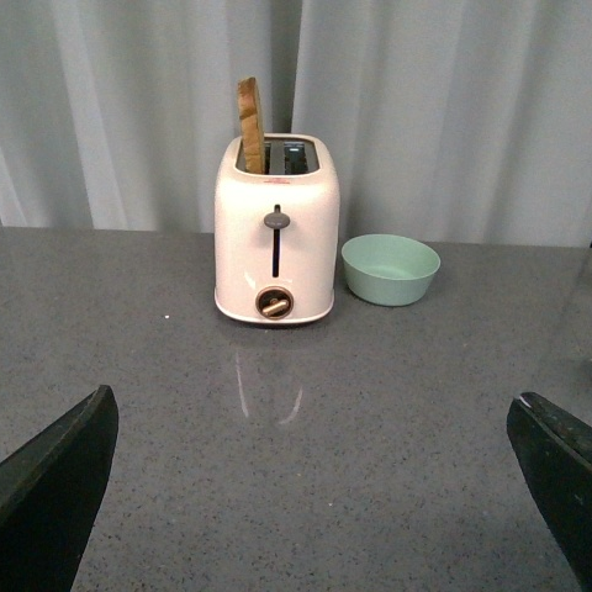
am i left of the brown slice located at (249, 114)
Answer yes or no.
No.
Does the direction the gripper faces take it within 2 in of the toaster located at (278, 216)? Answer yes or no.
No.
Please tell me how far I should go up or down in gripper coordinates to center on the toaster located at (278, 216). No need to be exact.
Down 9 cm.
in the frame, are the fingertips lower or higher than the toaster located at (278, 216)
Lower.
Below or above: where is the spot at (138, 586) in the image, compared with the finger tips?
Below.
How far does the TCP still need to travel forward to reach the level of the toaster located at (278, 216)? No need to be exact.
About 36 cm.
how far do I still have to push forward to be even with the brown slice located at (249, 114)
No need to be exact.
About 45 cm.
